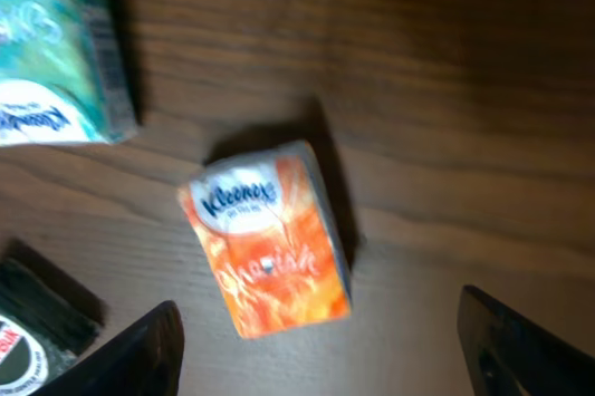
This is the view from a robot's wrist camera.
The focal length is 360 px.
The width of the orange packet seen at (255, 201) is 52 mm.
The overall length of the orange packet seen at (255, 201) works out to 75 mm.
